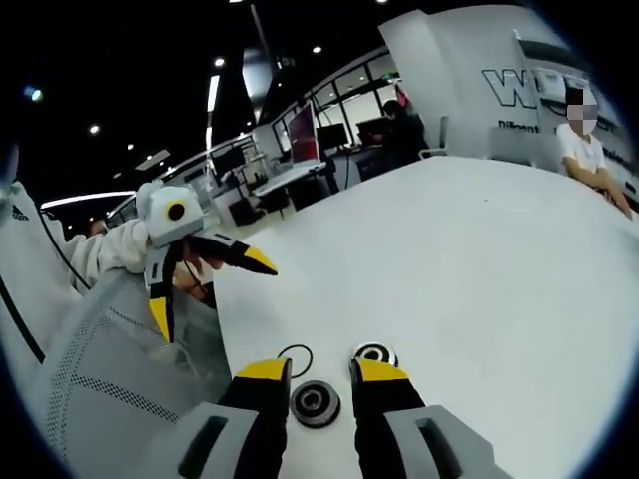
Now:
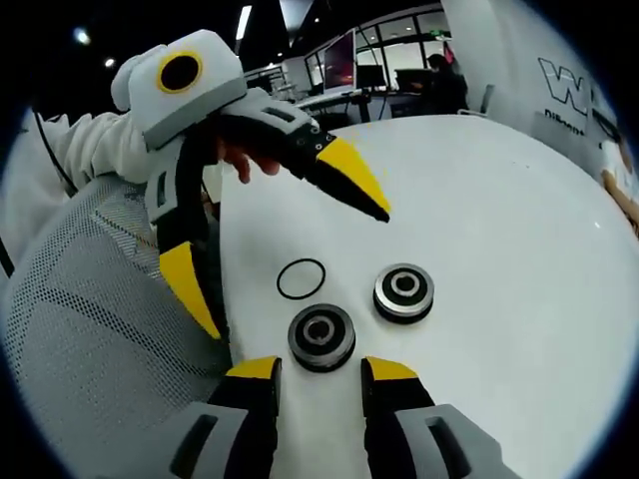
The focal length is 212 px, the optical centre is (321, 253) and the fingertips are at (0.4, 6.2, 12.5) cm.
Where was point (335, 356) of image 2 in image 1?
[325, 415]
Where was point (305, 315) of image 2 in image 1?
[300, 390]
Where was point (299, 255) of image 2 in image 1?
[289, 342]
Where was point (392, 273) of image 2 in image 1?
[361, 350]
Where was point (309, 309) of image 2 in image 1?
[302, 385]
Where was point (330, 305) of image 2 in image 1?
[318, 381]
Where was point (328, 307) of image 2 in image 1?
[317, 383]
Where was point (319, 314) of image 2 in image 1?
[311, 389]
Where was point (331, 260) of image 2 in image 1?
[316, 342]
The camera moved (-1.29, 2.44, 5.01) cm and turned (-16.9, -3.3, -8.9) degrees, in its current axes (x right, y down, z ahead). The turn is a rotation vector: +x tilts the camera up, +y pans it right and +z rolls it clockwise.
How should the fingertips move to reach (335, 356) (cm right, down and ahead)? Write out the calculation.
In image 1: (325, 415)
Lens distortion: too large to triangulate
Estimated depth: about 11.2 cm
Right of the camera: about 0.8 cm
Down from the camera: about 5.9 cm
From the fingertips = (right, down, depth) - fingertips = (0.8, 5.9, 11.2) - (0.4, 6.2, 12.5) = (0.4, -0.3, -1.3) cm
If I closed now, would that point be between the fingertips? yes
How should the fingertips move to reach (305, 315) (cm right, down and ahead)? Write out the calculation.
In image 1: (300, 390)
Lens distortion: too large to triangulate
Estimated depth: about 13.4 cm
Right of the camera: about -1.1 cm
Down from the camera: about 4.1 cm
From the fingertips = (right, down, depth) - fingertips = (-1.1, 4.1, 13.4) - (0.4, 6.2, 12.5) = (-1.5, -2.1, 0.9) cm
If I closed now, would that point be between the fingertips? no
